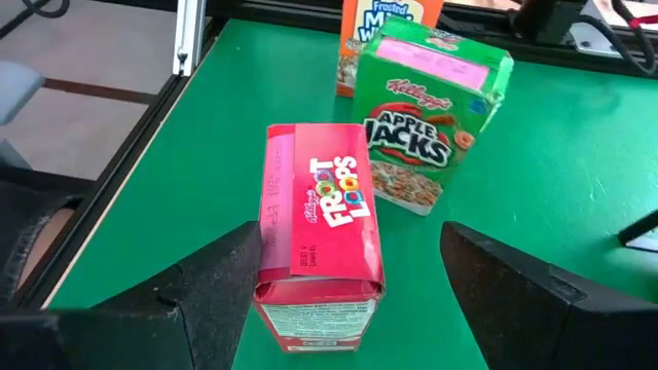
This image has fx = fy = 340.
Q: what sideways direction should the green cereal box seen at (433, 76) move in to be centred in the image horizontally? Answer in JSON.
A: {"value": "left"}
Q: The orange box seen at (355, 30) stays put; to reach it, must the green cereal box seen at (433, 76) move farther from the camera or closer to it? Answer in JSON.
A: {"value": "farther"}
